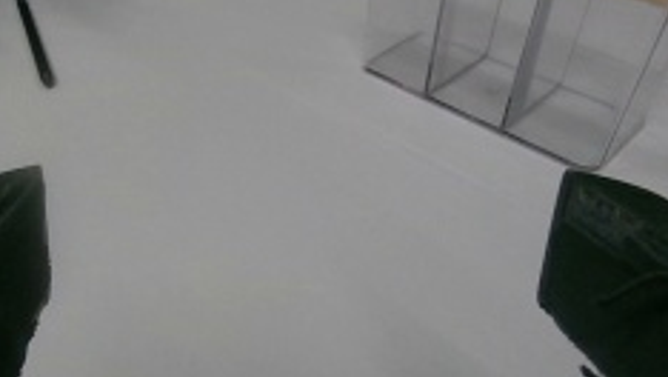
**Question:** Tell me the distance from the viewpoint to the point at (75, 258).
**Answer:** About 227 millimeters

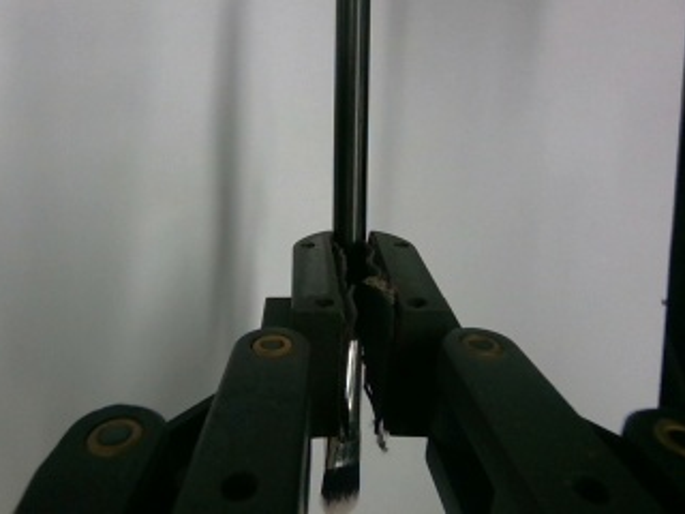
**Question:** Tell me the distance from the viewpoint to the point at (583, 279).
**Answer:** About 202 millimeters

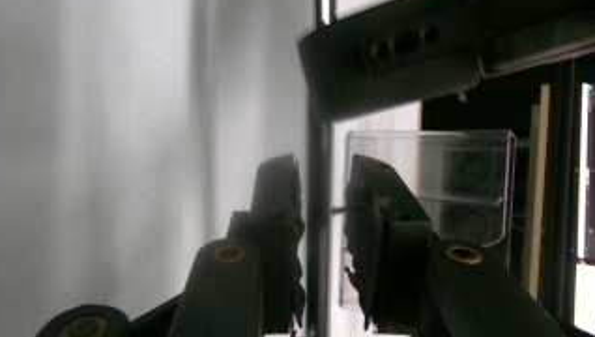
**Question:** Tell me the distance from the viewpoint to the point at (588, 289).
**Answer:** About 1420 millimeters

